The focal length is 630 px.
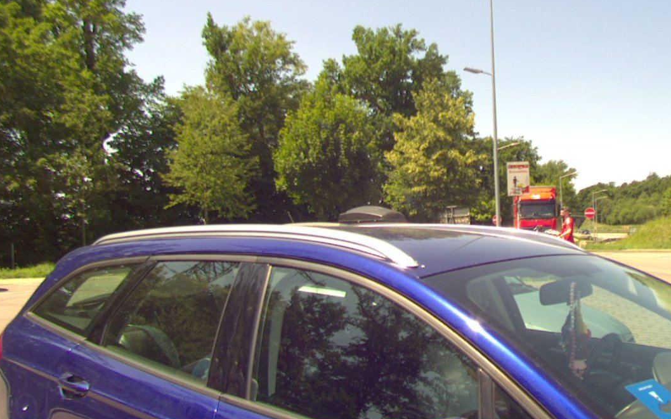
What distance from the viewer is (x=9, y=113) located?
2771 cm

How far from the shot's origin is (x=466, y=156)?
23.0m

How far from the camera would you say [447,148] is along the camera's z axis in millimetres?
24119

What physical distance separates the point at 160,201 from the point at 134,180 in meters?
4.84

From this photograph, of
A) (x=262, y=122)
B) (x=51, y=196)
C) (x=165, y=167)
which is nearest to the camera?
(x=51, y=196)

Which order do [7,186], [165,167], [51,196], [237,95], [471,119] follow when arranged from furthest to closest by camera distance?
[237,95]
[165,167]
[51,196]
[7,186]
[471,119]

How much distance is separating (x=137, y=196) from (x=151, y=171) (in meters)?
1.65

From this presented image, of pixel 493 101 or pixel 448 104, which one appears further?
pixel 493 101

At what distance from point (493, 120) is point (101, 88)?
872 inches

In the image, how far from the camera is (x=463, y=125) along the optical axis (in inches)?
947

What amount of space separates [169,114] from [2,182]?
18.4 metres

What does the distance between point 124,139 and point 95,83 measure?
17.3ft

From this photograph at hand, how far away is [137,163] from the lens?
3921 cm

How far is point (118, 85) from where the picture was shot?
3780 centimetres

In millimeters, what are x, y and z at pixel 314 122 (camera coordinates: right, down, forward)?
(-1050, -4726, 35838)

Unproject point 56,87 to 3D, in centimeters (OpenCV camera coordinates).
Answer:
(-1353, -584, 3281)

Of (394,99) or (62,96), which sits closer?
(62,96)

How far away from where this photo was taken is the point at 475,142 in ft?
78.4

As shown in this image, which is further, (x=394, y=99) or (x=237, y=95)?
(x=394, y=99)

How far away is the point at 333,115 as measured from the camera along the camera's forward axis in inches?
1405

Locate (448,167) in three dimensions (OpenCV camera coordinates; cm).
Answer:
(437, -157, 2400)

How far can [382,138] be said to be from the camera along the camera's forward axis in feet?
226

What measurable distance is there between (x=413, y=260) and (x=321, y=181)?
32.7m
